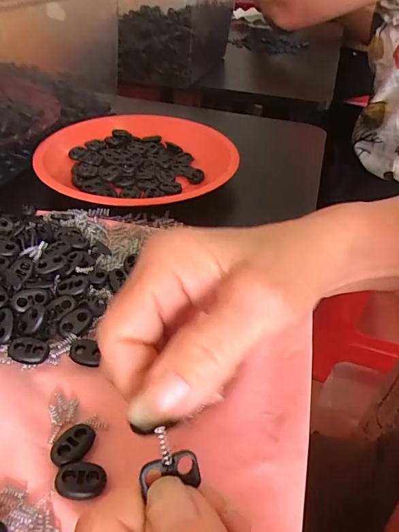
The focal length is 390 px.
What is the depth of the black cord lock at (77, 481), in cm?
17.3
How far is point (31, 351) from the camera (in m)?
0.215
